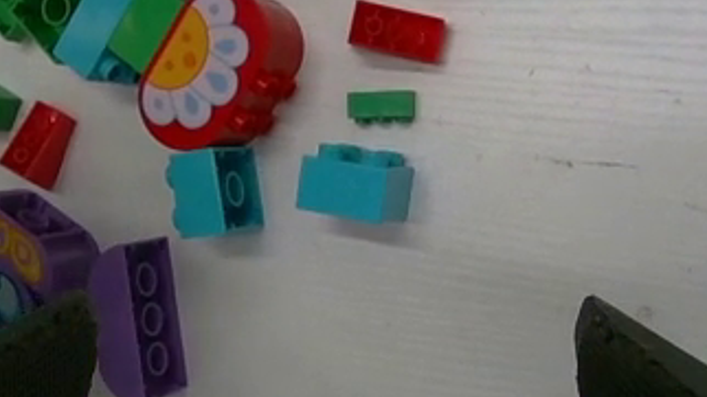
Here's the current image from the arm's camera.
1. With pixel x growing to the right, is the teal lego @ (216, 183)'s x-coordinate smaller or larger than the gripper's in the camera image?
smaller
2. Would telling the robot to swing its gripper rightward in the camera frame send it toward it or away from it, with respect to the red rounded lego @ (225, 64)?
away from it
